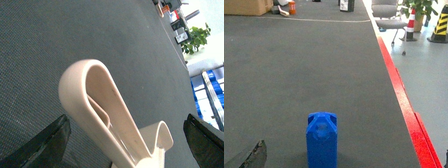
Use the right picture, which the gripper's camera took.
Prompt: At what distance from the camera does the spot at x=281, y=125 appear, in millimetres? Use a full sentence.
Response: Along the camera's viewing axis, the spot at x=281, y=125 is 449 mm out.

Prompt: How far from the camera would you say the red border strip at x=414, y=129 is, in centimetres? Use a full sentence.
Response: Along the camera's viewing axis, the red border strip at x=414, y=129 is 44.7 cm out.

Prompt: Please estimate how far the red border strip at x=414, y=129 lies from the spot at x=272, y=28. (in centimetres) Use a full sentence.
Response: The red border strip at x=414, y=129 and the spot at x=272, y=28 sit about 98.0 cm from each other.

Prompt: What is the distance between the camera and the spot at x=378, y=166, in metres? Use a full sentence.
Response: The spot at x=378, y=166 lies at roughly 0.353 m from the camera.

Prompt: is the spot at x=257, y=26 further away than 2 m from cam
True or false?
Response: false

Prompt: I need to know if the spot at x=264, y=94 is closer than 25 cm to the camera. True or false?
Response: false

